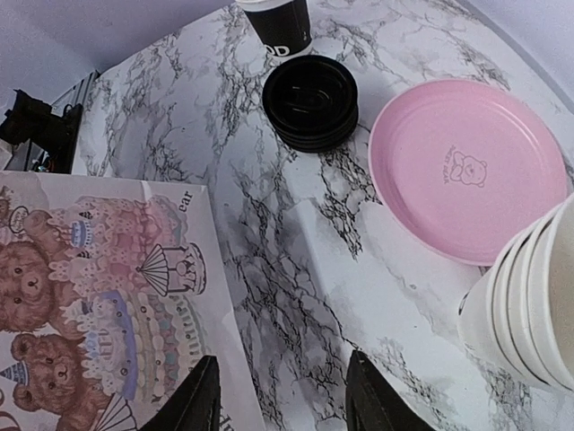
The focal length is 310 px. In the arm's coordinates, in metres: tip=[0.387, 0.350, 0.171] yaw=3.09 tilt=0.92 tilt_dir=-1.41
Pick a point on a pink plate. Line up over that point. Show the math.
Pink plate: at (467, 165)
Going straight down, the gripper lands at: (333, 356)
Error right in the picture ≈ 0.144 m
Error up in the picture ≈ 0.157 m
Picture right, in the arm's axes = (cos(yaw), sin(yaw)) = (cos(3.09), sin(3.09)) = (-0.999, 0.052)
Picture up, in the arm's axes = (-sin(yaw), cos(yaw)) = (-0.052, -0.999)
Move = error right · picture right + error up · picture up = 0.144 · (-0.999, 0.052) + 0.157 · (-0.052, -0.999) = (-0.152, -0.149) m
Goal = tip + move = (0.387, 0.350) + (-0.152, -0.149) = (0.235, 0.201) m
Distance to move = √((-0.152)² + (-0.149)²) = 0.213 m
Lined up before moving (within 0.02 m)? 0.213 ≥ 0.02, so no
